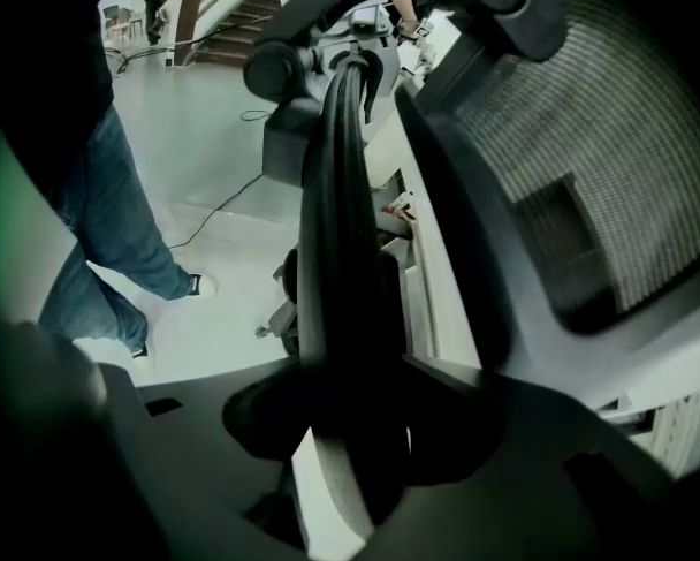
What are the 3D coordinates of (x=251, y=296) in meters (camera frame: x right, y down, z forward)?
(-0.561, 0.095, 0.927)

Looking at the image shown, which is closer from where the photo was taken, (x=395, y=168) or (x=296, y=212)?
(x=296, y=212)

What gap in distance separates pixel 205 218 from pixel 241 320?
57.3 cm

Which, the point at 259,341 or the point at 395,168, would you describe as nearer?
the point at 259,341

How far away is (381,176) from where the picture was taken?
1.185 meters

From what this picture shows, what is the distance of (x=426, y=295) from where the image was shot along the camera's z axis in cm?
63.0

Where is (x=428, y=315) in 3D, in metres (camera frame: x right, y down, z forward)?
(0.296, 0.133, 0.615)

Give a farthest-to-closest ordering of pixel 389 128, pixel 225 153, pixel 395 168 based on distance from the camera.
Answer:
pixel 395 168
pixel 389 128
pixel 225 153

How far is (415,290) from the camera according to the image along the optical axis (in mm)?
1081

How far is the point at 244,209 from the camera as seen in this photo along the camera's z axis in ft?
2.454

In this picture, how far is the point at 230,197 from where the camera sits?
0.712 m

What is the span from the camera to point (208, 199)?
659mm

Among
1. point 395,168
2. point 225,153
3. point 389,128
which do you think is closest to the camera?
point 225,153

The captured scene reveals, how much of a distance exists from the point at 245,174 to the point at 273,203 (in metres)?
0.235

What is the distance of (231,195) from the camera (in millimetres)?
716

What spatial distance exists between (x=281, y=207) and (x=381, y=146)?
823 millimetres

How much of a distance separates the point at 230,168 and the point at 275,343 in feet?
3.249

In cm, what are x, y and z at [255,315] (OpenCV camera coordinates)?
(-53.4, 19.7, 91.3)

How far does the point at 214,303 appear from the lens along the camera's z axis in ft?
2.685

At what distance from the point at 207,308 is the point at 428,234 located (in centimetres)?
114.9

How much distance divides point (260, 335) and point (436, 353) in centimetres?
85.4

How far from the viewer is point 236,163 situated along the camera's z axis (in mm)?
748
